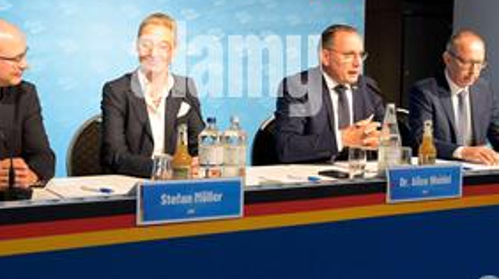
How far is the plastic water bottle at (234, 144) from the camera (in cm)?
219.9
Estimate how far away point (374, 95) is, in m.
3.380
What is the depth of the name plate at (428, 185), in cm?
208.2
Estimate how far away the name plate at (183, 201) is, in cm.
176.5
